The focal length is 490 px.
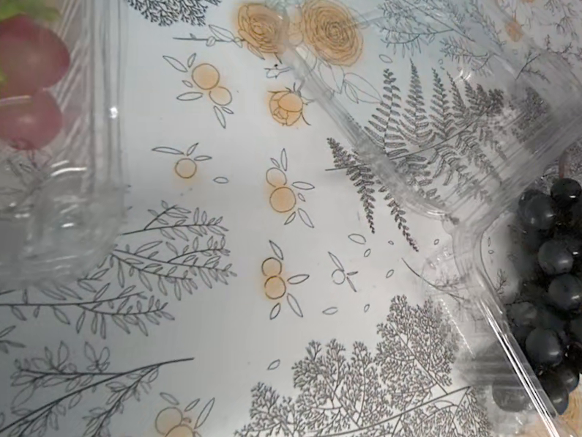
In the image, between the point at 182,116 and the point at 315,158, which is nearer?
the point at 182,116

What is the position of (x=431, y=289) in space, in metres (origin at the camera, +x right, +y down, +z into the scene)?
(0.074, 0.034, 0.251)

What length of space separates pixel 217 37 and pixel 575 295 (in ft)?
0.708

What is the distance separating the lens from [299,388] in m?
0.209

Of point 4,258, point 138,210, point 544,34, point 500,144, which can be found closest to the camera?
point 4,258

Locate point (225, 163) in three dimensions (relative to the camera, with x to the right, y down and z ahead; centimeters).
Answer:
(-2.6, -2.3, 21.9)

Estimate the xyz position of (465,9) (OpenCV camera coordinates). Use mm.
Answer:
(125, -140, 327)

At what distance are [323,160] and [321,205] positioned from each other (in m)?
0.022

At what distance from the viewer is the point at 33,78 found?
0.532 ft

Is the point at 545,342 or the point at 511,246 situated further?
the point at 511,246

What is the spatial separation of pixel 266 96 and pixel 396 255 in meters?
0.097

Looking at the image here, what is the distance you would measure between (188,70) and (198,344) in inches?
4.23

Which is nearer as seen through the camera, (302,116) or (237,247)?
(237,247)

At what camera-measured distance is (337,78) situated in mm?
258

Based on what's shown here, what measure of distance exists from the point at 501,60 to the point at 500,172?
87 mm

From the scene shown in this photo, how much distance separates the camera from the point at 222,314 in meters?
0.204

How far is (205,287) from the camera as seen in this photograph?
0.666ft

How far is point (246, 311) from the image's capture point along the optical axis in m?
0.208

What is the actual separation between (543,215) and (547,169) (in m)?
0.070

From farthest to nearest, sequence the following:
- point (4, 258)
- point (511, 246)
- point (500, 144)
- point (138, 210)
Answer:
point (500, 144) > point (511, 246) > point (138, 210) > point (4, 258)

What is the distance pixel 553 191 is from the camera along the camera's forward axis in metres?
0.284

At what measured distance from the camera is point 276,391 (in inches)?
8.06

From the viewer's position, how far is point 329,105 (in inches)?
9.92
